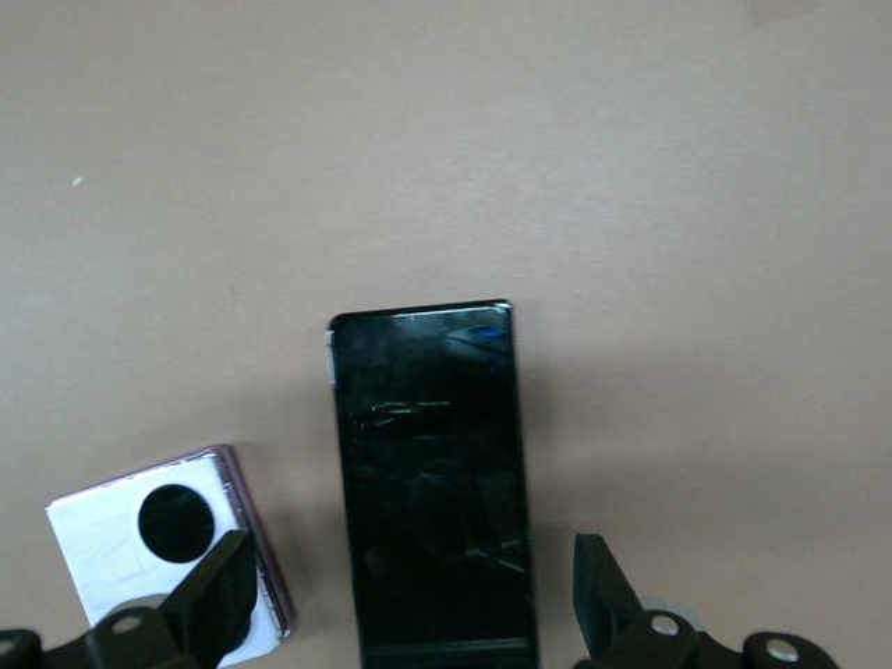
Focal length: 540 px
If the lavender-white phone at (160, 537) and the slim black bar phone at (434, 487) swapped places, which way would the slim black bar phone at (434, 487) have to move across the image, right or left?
Left.
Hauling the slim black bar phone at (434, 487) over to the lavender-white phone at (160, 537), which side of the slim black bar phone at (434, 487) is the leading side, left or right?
Left.
